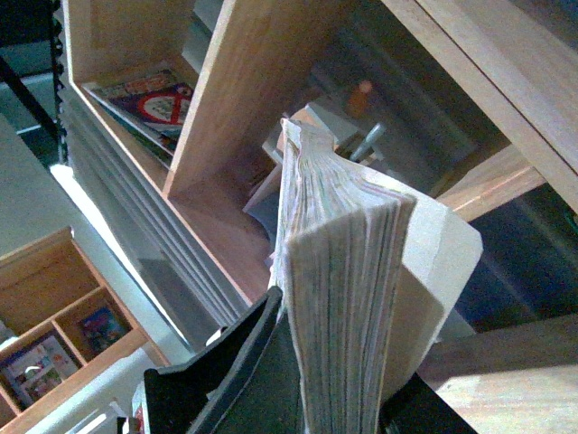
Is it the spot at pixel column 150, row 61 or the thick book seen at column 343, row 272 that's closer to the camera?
The thick book seen at column 343, row 272 is the nearer one.

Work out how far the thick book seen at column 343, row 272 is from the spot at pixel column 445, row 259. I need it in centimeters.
Close to 3 cm.

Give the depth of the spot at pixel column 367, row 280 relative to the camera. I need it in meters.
The spot at pixel column 367, row 280 sits about 0.06 m away.

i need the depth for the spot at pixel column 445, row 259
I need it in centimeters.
8 cm, roughly.

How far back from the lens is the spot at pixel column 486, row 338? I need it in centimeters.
75 cm from the camera.

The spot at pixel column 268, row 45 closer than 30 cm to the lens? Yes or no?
No

